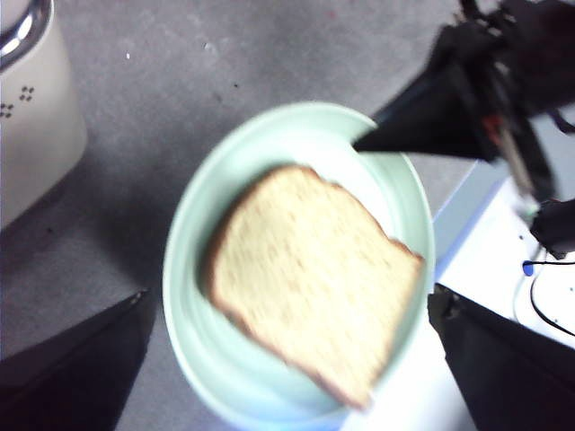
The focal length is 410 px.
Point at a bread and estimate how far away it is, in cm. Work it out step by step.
Location: (306, 273)
Edges: (228, 214), (395, 333)
Apparent size = √((395 - 228)² + (333 - 214)²) = 205 px
Actual size ≈ 11.8 cm
Depth = focal length · actual size / apparent size = 410 · 11.8 / 205 = 23.6 cm
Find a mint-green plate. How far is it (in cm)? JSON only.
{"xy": [248, 386], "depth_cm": 22.3}
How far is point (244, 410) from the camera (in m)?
0.215
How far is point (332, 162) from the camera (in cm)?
26.4
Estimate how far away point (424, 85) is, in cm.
23.8
